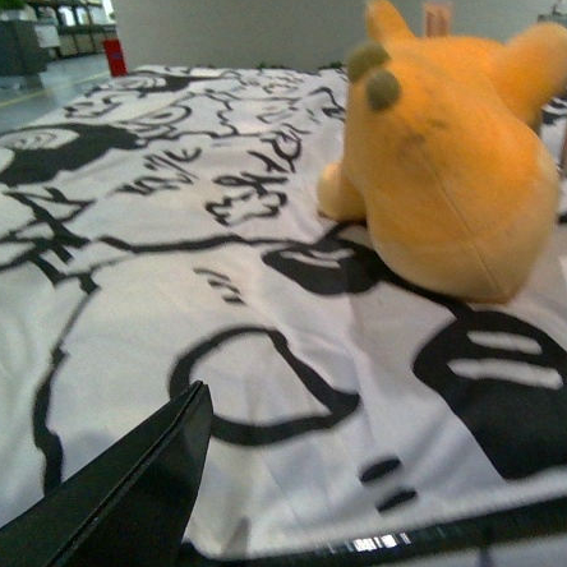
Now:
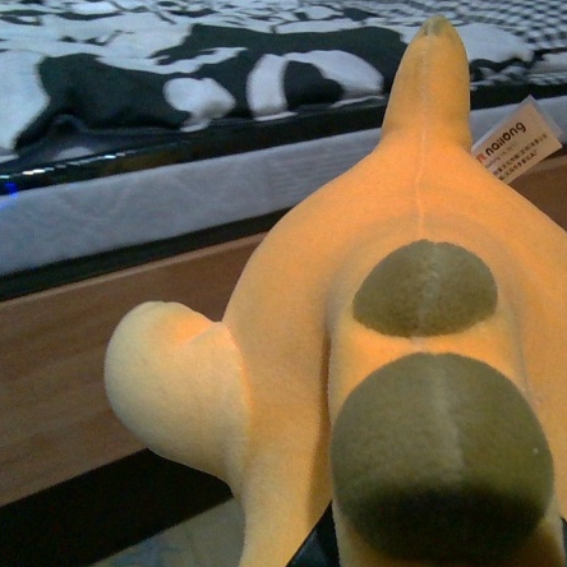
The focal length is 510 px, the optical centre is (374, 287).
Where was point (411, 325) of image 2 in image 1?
moved
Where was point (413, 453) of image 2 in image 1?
moved
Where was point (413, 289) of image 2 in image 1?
moved
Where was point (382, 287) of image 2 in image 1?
moved
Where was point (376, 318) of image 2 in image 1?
moved
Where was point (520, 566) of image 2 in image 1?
on the gripper
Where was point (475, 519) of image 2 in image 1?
on the gripper
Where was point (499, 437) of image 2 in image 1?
on the gripper
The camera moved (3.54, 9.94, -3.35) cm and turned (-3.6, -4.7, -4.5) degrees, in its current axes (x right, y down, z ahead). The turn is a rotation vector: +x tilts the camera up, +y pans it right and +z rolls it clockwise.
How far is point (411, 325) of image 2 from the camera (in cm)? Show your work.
Same point in image 1: it moved, so can't triangulate
Depth by eye ≈ 6.6 cm
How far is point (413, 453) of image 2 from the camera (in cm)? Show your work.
Same point in image 1: it moved, so can't triangulate
Depth by eye ≈ 5.5 cm
